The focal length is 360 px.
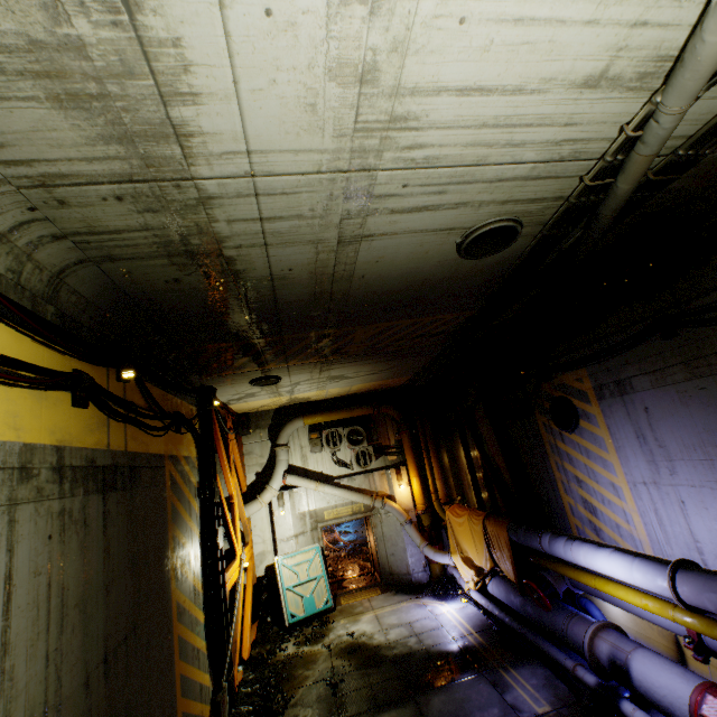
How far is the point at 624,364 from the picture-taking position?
655 centimetres

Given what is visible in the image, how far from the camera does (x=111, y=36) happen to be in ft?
6.38

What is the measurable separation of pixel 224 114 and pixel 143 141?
622mm

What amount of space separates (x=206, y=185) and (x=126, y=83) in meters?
0.89

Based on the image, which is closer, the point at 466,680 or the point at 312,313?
the point at 312,313

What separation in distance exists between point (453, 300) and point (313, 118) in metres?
4.62

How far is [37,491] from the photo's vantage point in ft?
9.94

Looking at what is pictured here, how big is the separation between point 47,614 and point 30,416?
163cm

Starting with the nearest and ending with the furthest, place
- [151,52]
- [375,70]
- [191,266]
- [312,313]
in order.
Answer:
[151,52], [375,70], [191,266], [312,313]

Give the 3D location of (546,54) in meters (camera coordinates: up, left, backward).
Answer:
(2.12, -1.31, -2.50)

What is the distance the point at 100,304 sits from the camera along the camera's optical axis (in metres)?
4.26

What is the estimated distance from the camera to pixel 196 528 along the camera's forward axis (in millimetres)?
6926

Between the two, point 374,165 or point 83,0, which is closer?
point 83,0

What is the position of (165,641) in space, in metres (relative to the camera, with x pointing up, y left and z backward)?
(-3.90, 2.66, -4.94)

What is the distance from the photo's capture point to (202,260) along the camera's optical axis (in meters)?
4.02

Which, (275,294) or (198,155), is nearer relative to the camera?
(198,155)

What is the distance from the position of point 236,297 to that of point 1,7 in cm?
335

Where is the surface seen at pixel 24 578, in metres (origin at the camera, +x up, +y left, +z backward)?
(-1.70, 2.58, -2.76)

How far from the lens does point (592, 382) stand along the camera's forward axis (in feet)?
24.0

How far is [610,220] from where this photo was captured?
4.33 metres

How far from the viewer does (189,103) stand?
7.74 ft

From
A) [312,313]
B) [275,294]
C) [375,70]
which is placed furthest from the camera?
[312,313]

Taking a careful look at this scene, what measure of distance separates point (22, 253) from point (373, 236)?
3339 mm
